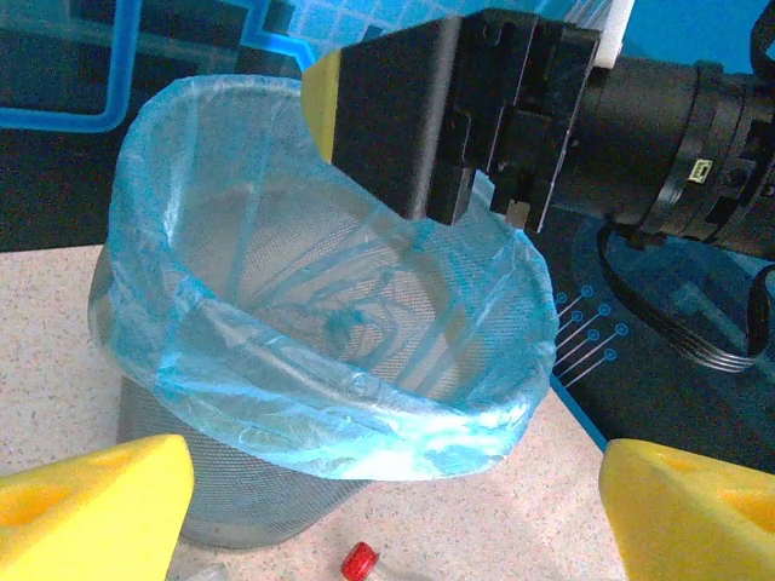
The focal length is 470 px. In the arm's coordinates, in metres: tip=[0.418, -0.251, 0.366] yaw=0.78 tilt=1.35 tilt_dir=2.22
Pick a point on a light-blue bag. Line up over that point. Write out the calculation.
Light-blue bag: at (363, 412)
Spot straight below the gripper: below the picture
Error right in the picture ≈ 0.022 m
Error up in the picture ≈ 0.056 m
Picture right, in the arm's axes = (cos(yaw), sin(yaw)) = (cos(0.78), sin(0.78)) = (0.711, 0.703)
Picture up, in the arm's axes = (-sin(yaw), cos(yaw)) = (-0.703, 0.711)
Move = error right × picture right + error up × picture up = 0.022 × (0.711, 0.703) + 0.056 × (-0.703, 0.711) = (-0.024, 0.055) m
Goal = tip + move = (0.418, -0.251) + (-0.024, 0.055) = (0.394, -0.196) m
Length of the move = √((-0.024)² + 0.055²) = 0.060 m
Lined up before moving (within 0.02 m)? 0.060 ≥ 0.02, so no
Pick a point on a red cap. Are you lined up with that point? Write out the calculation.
Red cap: at (360, 561)
Spot straight below the gripper: below the picture
Error right in the picture ≈ 0.134 m
Error up in the picture ≈ 0.090 m
Picture right, in the arm's axes = (cos(yaw), sin(yaw)) = (cos(0.78), sin(0.78)) = (0.711, 0.703)
Picture up, in the arm's axes = (-sin(yaw), cos(yaw)) = (-0.703, 0.711)
Move = error right × picture right + error up × picture up = 0.134 × (0.711, 0.703) + 0.090 × (-0.703, 0.711) = (0.032, 0.158) m
Goal = tip + move = (0.418, -0.251) + (0.032, 0.158) = (0.450, -0.093) m
Length of the move = √(0.032² + 0.158²) = 0.161 m
Lined up (within 0.02 m)? 0.161 ≥ 0.02, so no
